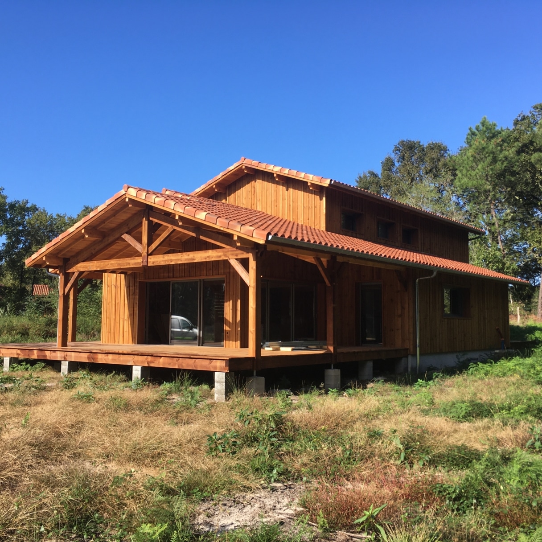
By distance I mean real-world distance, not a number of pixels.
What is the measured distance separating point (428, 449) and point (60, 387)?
22.9 ft

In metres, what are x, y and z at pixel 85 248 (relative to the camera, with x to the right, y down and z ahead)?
(-4.47, -0.54, 12.31)

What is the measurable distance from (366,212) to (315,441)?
999 cm

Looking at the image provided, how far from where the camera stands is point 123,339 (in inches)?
571

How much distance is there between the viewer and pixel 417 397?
8.09 metres

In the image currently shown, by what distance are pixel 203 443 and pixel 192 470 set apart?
85 cm

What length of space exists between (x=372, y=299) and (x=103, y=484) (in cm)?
1040

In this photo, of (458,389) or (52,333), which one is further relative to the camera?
(52,333)

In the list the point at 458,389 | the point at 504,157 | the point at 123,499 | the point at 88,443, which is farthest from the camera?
the point at 504,157

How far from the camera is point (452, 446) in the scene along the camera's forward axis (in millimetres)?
5027

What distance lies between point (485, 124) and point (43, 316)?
2963 centimetres

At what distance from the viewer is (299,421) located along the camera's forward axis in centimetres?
598

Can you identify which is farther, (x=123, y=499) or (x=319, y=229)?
(x=319, y=229)

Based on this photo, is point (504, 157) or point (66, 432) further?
point (504, 157)

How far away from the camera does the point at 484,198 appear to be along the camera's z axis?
116ft

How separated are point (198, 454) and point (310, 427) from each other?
141 centimetres

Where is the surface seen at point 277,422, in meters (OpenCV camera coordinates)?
(0.07, 1.70, 5.73)

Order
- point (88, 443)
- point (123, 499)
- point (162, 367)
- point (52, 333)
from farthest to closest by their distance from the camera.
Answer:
1. point (52, 333)
2. point (162, 367)
3. point (88, 443)
4. point (123, 499)

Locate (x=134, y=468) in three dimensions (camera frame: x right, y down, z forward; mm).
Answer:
(-1233, 1785, 4617)

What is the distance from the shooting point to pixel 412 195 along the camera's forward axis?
3966 centimetres

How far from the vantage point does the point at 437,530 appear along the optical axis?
3303mm

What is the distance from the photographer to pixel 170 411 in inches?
278

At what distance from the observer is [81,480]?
4.03 m
